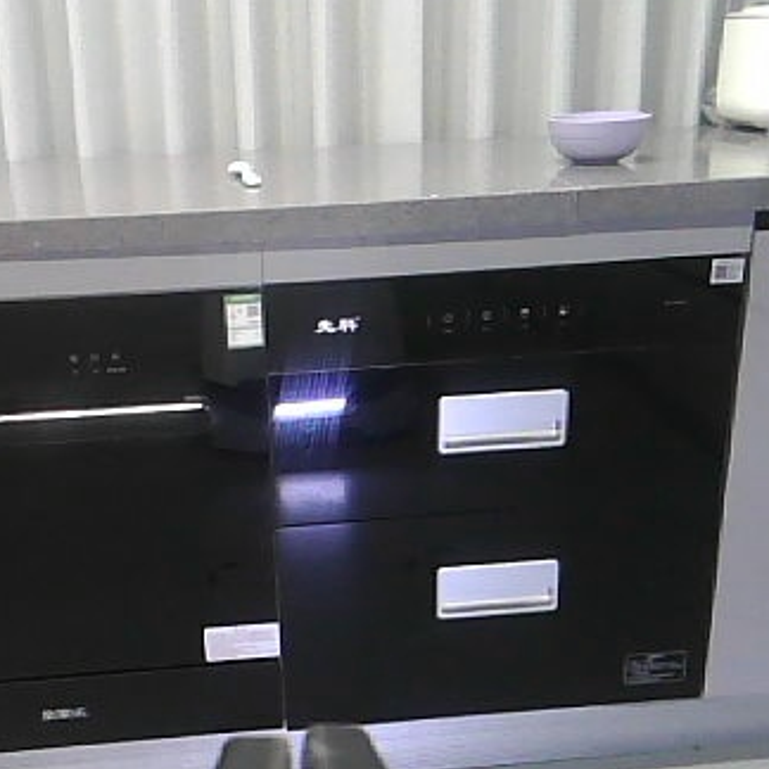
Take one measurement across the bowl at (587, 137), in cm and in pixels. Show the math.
Physical size ≈ 11.2 cm
Edges: (551, 137), (642, 137)
Apparent size = 642 - 551 = 91 px
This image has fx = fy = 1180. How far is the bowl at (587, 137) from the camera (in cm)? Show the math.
Distance = focal length × physical size / apparent size = 1180 × 11.2 / 91 = 145.2 cm
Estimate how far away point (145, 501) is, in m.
1.471
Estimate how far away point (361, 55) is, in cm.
192.0
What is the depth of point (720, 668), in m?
1.649
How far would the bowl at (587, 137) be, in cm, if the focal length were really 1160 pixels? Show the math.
Distance = focal length × physical size / apparent size = 1160 × 11.2 / 91 = 142.8 cm
